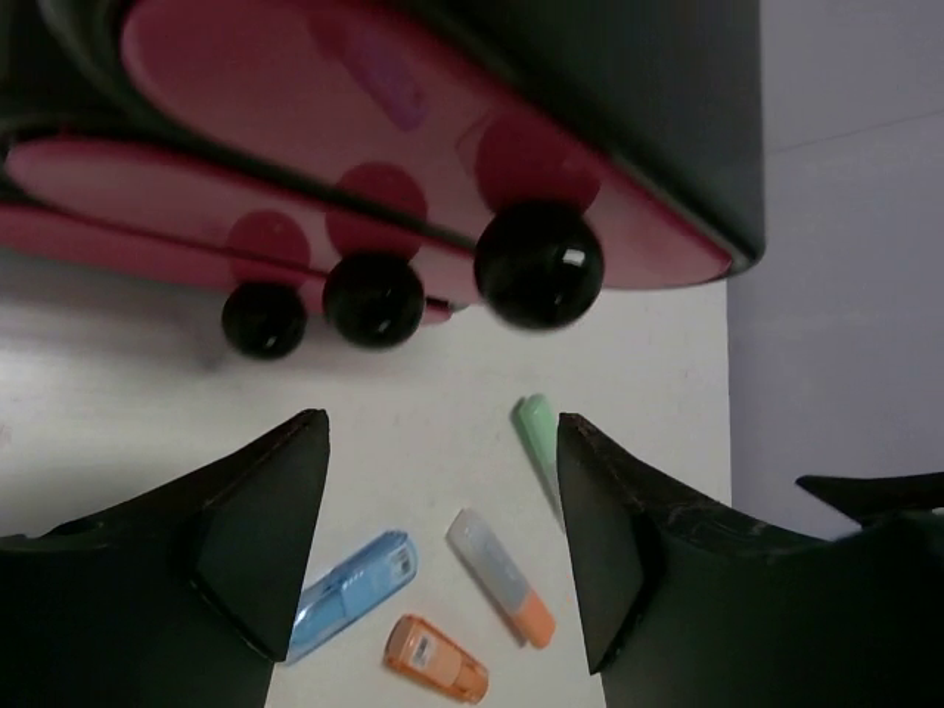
The orange pen at pixel (x=421, y=652), left of the hand or right of it?
left
To get my fingers lined up with the blue pen at pixel (x=381, y=568), which way and how far do I move sideways (centimetres)? Just the number. Positive means right.
-3
